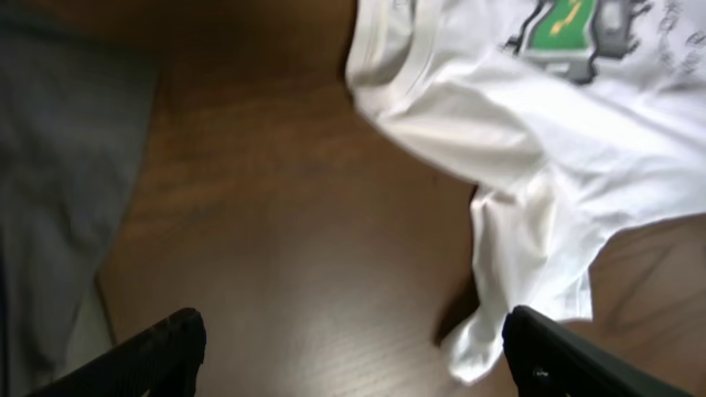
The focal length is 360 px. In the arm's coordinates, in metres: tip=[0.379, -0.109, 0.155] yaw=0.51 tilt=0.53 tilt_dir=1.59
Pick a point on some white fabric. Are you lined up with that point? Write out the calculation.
White fabric: at (581, 154)
Spot straight below the gripper: (292, 246)
Error right in the picture ≈ 0.246 m
Error up in the picture ≈ 0.073 m
Picture right, in the arm's axes = (cos(yaw), sin(yaw)) = (cos(0.51), sin(0.51)) = (0.873, 0.488)
Picture up, in the arm's axes = (-sin(yaw), cos(yaw)) = (-0.488, 0.873)
Move = error right * picture right + error up * picture up = 0.246 * (0.873, 0.488) + 0.073 * (-0.488, 0.873) = (0.179, 0.184) m
Target = tip + move = (0.379, -0.109) + (0.179, 0.184) = (0.558, 0.075) m
Length of the move = sqrt(0.179^2 + 0.184^2) = 0.257 m
Lined up (within 0.02 m)? 0.257 >= 0.02, so no
